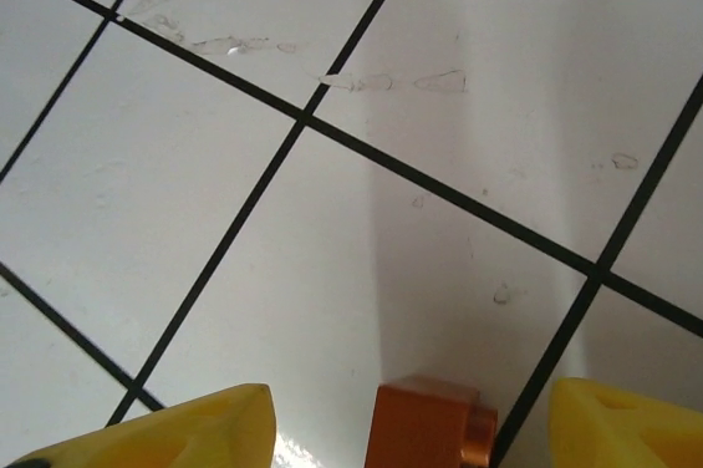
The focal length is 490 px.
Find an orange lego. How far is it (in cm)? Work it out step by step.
Pixel: (424, 452)
Edges: (368, 444), (488, 462)
Apparent size = √((488 − 368)² + (462 − 444)²) = 121 px
Actual size ≈ 2.5 cm
Depth = focal length × actual size / apparent size = 490 × 2.5 / 121 = 10.1 cm
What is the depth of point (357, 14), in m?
0.16
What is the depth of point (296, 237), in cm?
15.0
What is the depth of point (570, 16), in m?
0.14
